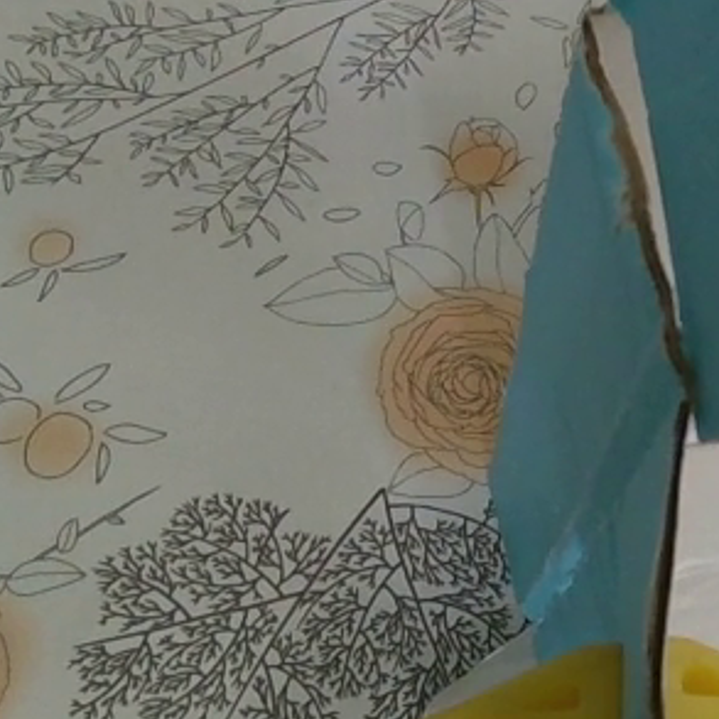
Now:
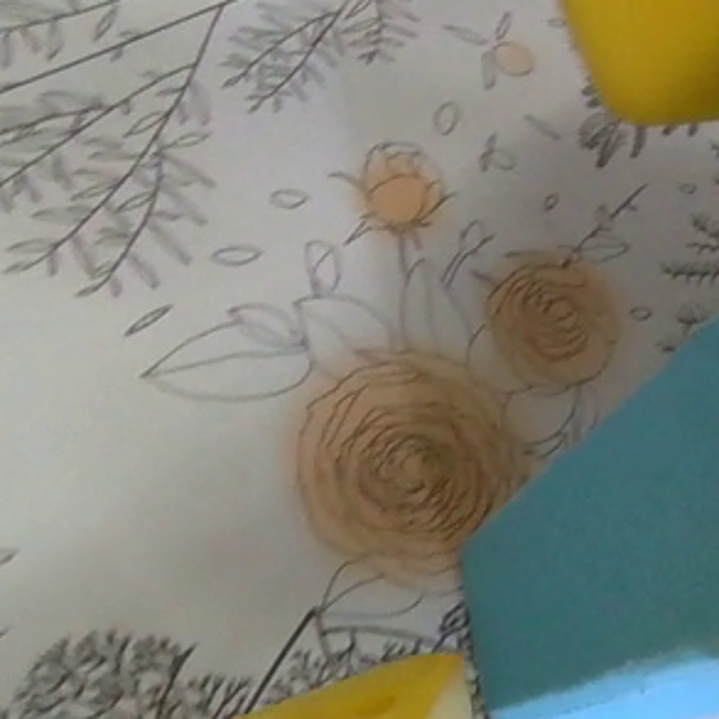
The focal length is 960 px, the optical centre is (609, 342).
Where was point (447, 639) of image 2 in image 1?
[490, 520]
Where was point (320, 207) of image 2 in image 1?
[411, 174]
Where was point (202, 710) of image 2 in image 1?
[292, 556]
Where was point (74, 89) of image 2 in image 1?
[228, 92]
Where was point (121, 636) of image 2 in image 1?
[236, 498]
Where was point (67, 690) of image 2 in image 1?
[197, 532]
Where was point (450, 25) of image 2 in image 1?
[535, 16]
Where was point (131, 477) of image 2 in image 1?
[251, 381]
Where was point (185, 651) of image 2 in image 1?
[282, 512]
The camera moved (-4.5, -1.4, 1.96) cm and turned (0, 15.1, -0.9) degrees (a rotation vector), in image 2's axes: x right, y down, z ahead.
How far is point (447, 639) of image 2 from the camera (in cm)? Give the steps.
Match in image 1: (490, 520)
Lens distortion: small
Corrected for the turn = (490, 520) rotated by (0, -15.1, 0.9) degrees = (215, 529)
Parallax in x = 215 − 447 = -232 px
Pixels from centre = 215 − 609 = -394 px
Depth = (focal length × move right − pixels from centre × move ahead) ÷ parallax = (960 × (-4.5) − (-394) × 1.96) ÷ (-232) = (-4320 − (-772.24)) ÷ (-232) = -3547.76 ÷ (-232) = 15.3 cm
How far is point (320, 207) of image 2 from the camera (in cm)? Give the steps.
Match in image 1: (411, 174)
Lens distortion: small
Corrected for the turn = (411, 174) rotated by (0, -15.1, 0.9) degrees = (128, 152)
Parallax in x = 128 − 320 = -192 px
Pixels from centre = 128 − 609 = -481 px
Depth = (focal length × move right − pixels from centre × move ahead) ÷ parallax = (960 × (-4.5) − (-481) × 1.96) ÷ (-192) = (-4320 − (-942.76)) ÷ (-192) = -3377.24 ÷ (-192) = 17.6 cm
